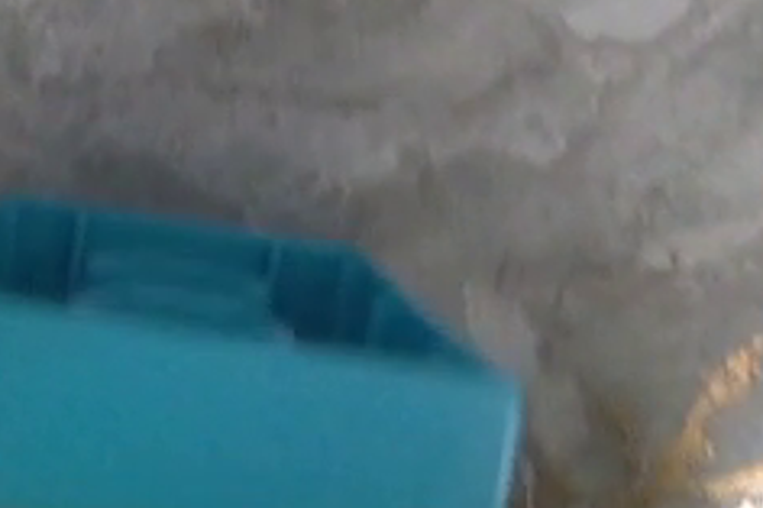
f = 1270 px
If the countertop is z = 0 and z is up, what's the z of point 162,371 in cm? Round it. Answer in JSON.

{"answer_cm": 5}

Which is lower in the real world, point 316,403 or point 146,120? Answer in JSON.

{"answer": "point 146,120"}

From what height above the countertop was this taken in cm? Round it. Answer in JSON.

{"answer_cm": 11}

